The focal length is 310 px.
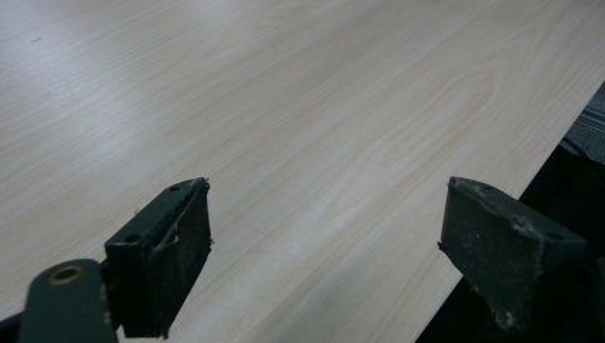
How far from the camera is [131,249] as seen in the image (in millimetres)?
63

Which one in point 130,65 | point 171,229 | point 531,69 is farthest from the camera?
point 130,65

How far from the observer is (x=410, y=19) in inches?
11.18

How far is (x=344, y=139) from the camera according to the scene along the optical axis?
199mm

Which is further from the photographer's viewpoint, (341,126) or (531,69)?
(531,69)

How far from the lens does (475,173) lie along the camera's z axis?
0.593 feet

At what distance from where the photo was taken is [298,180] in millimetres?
181

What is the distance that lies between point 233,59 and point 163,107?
0.071 metres

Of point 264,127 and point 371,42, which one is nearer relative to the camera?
point 264,127

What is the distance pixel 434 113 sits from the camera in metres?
0.210

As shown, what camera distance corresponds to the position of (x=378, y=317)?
5.40 inches

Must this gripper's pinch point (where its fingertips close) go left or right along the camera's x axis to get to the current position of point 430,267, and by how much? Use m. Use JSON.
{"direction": "right", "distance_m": 0.052}

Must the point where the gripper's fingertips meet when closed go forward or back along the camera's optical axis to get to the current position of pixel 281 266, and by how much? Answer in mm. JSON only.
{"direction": "forward", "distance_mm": 38}

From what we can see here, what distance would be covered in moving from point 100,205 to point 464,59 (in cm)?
27.7

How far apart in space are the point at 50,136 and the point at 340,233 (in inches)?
8.10

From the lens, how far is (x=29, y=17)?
31.2 cm

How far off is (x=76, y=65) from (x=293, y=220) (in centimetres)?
23.9

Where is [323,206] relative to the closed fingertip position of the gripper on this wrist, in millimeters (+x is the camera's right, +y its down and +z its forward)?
(2, 12, 58)

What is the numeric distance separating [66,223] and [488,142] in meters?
0.253

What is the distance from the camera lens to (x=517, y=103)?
0.214 m

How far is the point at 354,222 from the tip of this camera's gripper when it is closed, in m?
0.058

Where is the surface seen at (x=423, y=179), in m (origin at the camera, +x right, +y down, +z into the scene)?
(0.070, 0.004, 0.180)

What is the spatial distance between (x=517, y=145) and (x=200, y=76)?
8.98 inches

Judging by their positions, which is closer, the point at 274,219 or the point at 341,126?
the point at 274,219

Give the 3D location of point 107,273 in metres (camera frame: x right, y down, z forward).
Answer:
(-0.042, 0.022, 0.066)

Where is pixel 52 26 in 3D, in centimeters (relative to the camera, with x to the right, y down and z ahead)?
(-24.4, -14.2, 30.0)

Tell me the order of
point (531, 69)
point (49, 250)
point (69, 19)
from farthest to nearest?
point (69, 19) > point (531, 69) > point (49, 250)
